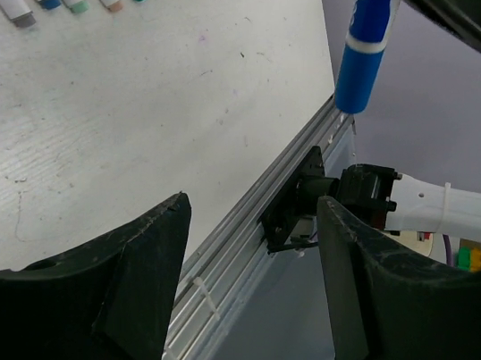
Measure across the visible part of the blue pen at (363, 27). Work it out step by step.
Real size ≈ 1.4 cm
Edge pixels: (350, 24), (389, 33)
Size in the image = √((389 - 350)² + (33 - 24)²) = 40 px
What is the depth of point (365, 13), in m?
0.114
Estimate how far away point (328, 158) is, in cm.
67.5
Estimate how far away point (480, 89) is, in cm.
62.0
